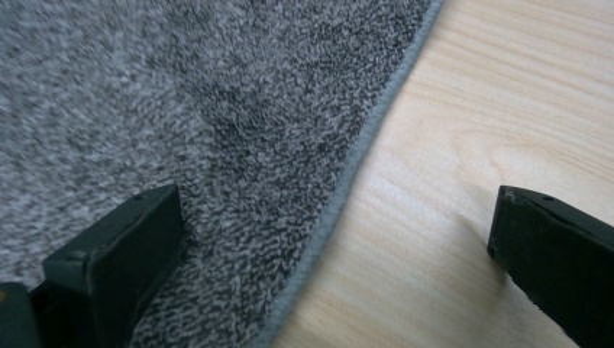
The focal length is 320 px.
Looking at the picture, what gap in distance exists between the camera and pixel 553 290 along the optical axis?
6.6cm

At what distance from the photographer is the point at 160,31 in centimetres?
12.8

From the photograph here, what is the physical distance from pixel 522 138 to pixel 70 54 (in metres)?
0.176

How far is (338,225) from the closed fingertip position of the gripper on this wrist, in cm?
1.8

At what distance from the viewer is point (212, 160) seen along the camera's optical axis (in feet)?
0.320

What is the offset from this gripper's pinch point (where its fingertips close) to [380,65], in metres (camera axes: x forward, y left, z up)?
(0.002, -0.018, 0.046)

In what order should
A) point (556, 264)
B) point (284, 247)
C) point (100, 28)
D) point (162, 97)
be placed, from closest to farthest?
point (556, 264) → point (284, 247) → point (162, 97) → point (100, 28)

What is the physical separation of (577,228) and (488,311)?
0.041m

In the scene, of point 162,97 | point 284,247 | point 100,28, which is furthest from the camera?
point 100,28

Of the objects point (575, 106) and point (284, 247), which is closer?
point (284, 247)

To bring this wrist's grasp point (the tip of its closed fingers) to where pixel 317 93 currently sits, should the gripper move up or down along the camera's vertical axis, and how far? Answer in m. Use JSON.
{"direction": "up", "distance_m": 0.034}

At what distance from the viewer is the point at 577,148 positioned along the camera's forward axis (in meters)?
0.111

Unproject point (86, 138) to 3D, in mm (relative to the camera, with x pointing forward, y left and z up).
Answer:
(103, 72, 12)

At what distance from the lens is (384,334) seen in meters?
0.089

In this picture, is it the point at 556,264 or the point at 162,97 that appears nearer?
the point at 556,264

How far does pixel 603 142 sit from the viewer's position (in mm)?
111

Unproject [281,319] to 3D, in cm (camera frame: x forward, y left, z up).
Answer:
(8.0, 0.6, -3.7)

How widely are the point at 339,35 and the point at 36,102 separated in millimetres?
113

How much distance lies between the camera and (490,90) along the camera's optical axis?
12.3 centimetres

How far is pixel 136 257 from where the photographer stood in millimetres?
66

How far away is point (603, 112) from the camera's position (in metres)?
0.116

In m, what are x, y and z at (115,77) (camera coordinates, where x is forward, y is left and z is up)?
(0.116, 0.071, 0.036)

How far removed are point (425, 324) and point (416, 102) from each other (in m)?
0.078

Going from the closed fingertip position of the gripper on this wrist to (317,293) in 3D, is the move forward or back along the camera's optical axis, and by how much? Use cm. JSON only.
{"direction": "back", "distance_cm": 1.8}

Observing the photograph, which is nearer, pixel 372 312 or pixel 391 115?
pixel 372 312

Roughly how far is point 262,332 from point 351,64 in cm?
9.2
